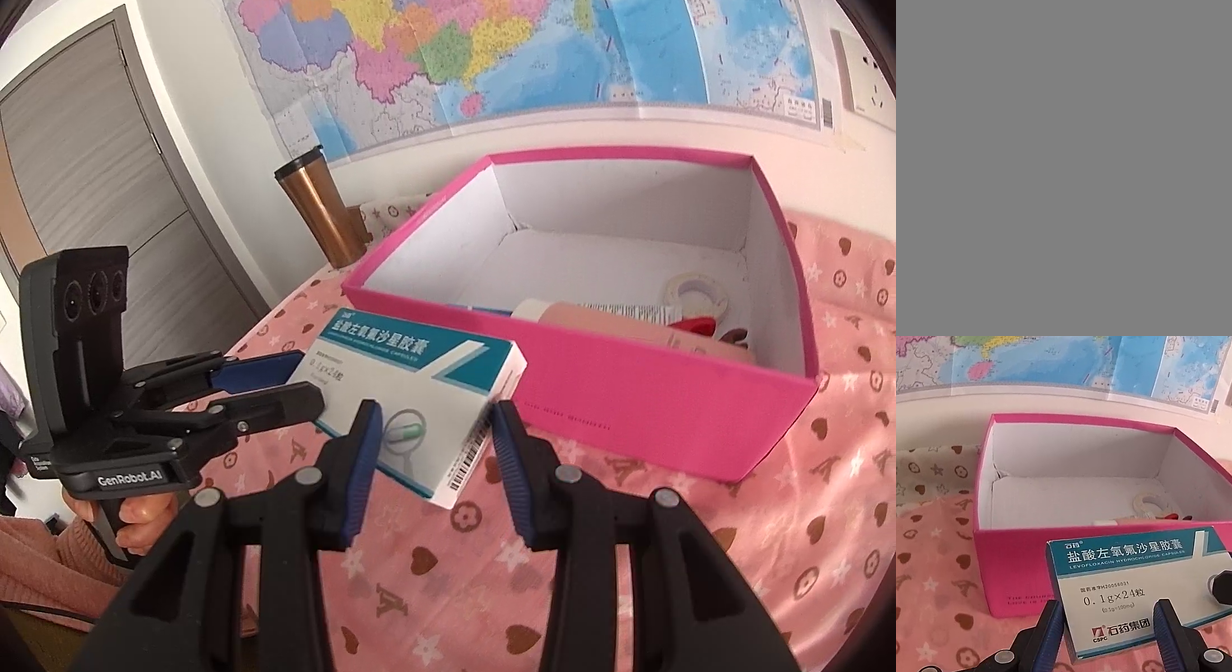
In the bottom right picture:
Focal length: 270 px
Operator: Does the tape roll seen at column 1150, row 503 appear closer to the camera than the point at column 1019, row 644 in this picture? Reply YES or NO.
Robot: NO.
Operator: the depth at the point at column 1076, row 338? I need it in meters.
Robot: Approximately 0.335 m.
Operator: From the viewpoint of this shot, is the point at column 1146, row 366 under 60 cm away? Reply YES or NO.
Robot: YES.
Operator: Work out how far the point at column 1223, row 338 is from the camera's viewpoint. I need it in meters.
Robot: Approximately 0.345 m.
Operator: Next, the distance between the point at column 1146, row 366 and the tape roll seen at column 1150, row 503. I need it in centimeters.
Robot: Approximately 22.6 cm.
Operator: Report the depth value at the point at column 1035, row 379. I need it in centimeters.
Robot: Approximately 36.3 cm.
